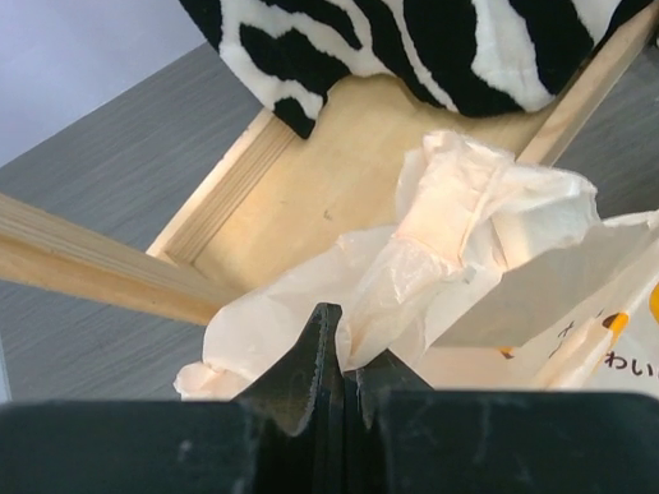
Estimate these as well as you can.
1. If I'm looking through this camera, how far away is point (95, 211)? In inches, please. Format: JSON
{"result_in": 22.1}
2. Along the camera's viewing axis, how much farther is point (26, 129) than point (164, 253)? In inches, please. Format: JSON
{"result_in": 5.5}
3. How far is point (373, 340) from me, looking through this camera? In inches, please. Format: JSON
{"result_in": 4.2}
